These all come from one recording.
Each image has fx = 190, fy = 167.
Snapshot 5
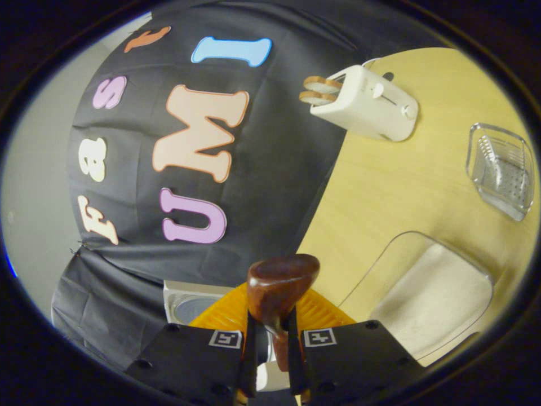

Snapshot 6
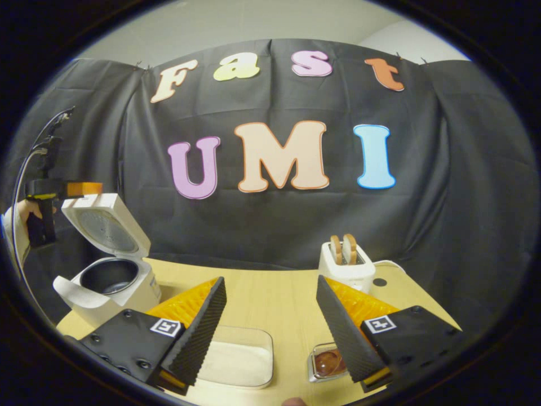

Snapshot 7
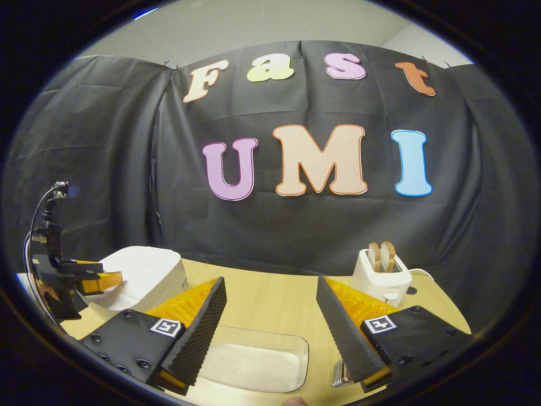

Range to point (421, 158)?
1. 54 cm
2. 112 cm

1

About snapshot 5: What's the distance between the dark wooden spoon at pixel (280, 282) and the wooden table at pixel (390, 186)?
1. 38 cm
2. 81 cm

1

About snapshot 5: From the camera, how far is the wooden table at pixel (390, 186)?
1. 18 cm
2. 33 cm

2

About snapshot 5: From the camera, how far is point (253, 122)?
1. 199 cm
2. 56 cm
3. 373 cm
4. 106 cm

2

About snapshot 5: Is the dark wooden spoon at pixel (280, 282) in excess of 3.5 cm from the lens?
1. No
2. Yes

2

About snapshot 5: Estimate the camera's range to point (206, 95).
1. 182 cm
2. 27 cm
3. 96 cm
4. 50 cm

4

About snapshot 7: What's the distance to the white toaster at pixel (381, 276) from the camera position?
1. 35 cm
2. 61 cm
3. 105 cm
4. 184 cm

1

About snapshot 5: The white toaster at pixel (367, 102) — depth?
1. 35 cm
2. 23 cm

2

